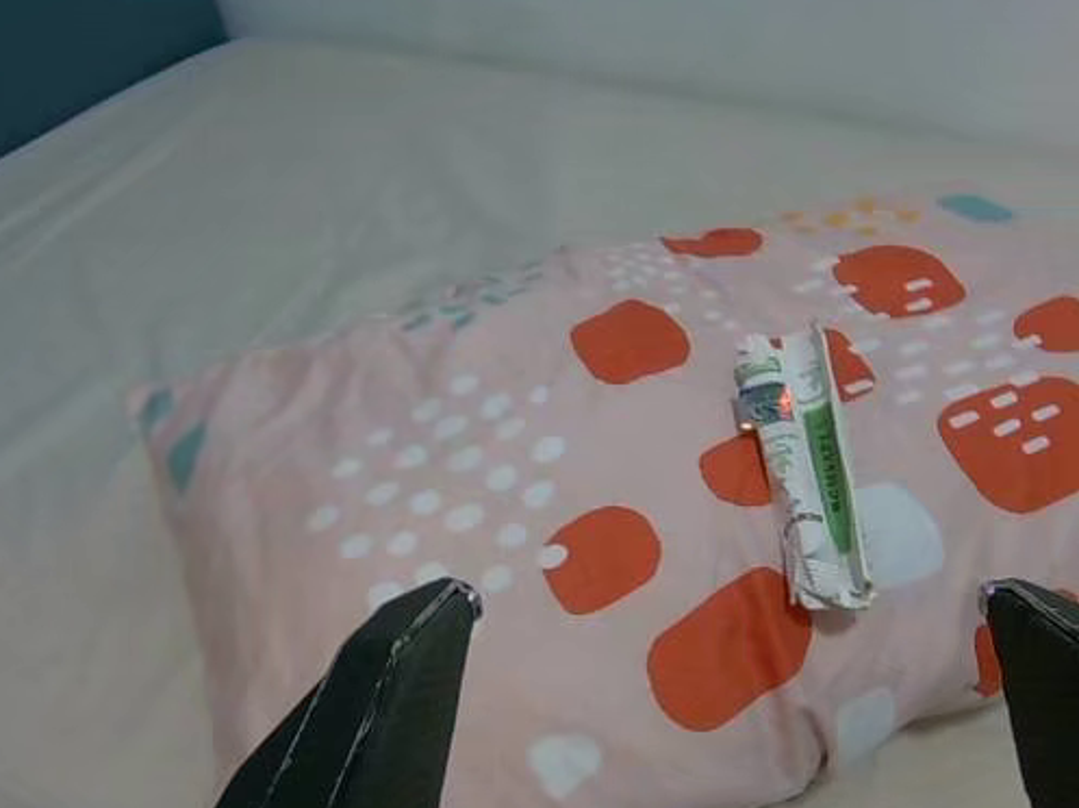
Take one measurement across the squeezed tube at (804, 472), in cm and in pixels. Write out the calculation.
Physical size ≈ 3.5 cm
Edge pixels: (769, 480), (850, 463)
Size in pixels = √((850 − 769)² + (480 − 463)²) = 83 px
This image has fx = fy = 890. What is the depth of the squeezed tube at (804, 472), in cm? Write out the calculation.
Distance = focal length × physical size ÷ size in pixels = 890 × 3.5 ÷ 83 = 37.5 cm
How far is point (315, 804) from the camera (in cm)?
7.1
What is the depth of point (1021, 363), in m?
0.45
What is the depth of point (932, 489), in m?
0.40
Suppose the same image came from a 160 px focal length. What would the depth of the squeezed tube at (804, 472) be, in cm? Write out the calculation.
Distance = focal length × physical size ÷ size in pixels = 160 × 3.5 ÷ 83 = 6.7 cm
